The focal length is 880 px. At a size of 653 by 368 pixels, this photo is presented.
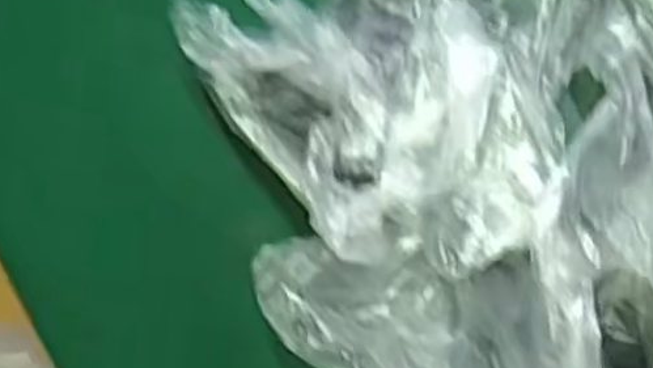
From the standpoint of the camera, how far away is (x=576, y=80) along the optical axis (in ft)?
0.83

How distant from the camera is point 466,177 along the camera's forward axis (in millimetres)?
235

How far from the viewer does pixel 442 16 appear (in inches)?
9.67

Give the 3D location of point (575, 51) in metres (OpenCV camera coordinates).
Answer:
(0.071, -0.038, 0.247)

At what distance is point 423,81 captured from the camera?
241 millimetres

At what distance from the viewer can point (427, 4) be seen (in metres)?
0.24

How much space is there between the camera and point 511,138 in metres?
0.25

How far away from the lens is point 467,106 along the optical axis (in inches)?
9.17

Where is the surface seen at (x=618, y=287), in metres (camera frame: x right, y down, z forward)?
(0.081, 0.028, 0.234)

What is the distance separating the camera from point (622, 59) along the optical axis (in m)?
0.24

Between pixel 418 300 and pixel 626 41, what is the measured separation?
0.09m

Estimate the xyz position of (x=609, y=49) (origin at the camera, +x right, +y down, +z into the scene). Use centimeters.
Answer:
(7.9, -3.8, 24.1)

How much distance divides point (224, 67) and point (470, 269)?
92 millimetres

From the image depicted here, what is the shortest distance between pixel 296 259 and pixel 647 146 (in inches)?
4.17

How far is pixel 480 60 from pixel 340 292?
0.08 m

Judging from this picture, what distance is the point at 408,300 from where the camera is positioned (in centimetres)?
24.7
